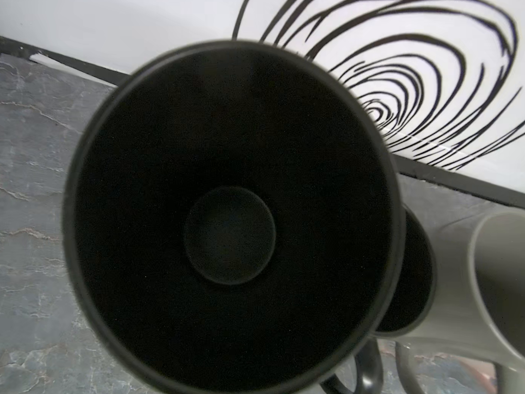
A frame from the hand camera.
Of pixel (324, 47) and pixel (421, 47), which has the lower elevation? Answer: pixel (324, 47)
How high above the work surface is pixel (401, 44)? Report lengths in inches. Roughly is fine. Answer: 3
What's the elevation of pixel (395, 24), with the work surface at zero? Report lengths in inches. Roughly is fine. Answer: 4
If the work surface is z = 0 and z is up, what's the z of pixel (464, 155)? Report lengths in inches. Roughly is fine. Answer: 0
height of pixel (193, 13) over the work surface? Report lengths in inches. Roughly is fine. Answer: 2
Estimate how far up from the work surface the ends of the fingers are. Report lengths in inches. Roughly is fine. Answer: 5
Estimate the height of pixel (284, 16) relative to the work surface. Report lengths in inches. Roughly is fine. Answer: 3
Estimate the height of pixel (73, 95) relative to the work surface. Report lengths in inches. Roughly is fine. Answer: 0
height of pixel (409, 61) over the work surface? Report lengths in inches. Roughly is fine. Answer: 3
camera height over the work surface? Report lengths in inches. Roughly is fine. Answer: 9
